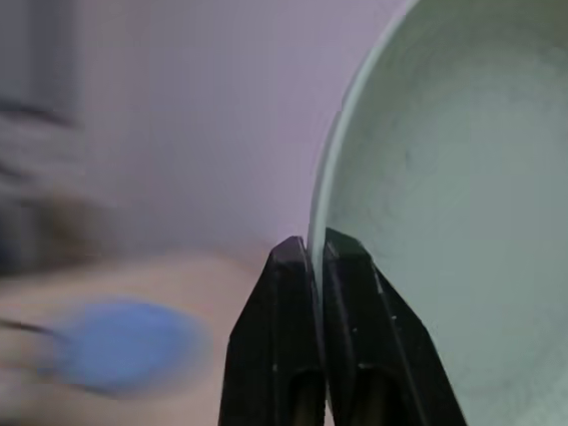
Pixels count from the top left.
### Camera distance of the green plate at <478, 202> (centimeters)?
About 12.6 centimeters

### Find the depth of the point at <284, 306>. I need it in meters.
About 0.066 meters

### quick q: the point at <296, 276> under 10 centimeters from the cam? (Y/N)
Y

